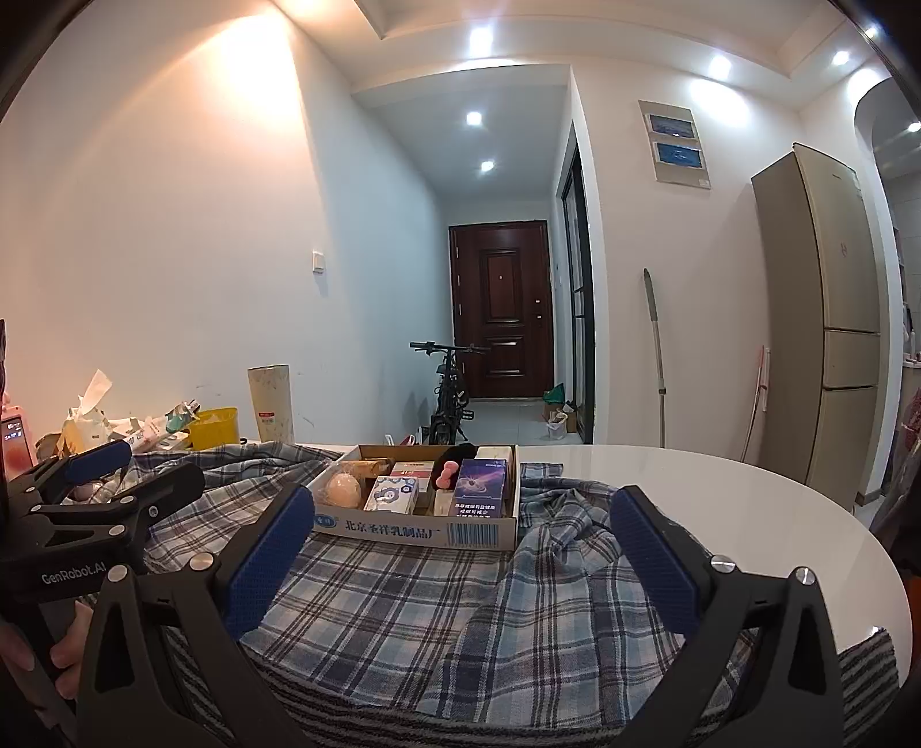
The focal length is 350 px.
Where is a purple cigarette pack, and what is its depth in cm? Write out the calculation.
Position in the image: (478, 492)
Edge pixels: (455, 485), (503, 491)
Span in pixels = sqrt((503 - 455)**2 + (491 - 485)**2) = 48 px
Actual span ~ 5.0 cm
Depth = focal length * actual span / span in pixels = 350 * 5.0 / 48 = 36.5 cm
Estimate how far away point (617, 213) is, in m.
1.37
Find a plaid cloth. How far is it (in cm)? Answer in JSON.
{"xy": [379, 642], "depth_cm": 19.9}
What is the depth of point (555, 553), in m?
0.27
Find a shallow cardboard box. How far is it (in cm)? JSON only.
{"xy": [484, 533], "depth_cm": 31.0}
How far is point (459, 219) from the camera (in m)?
4.04
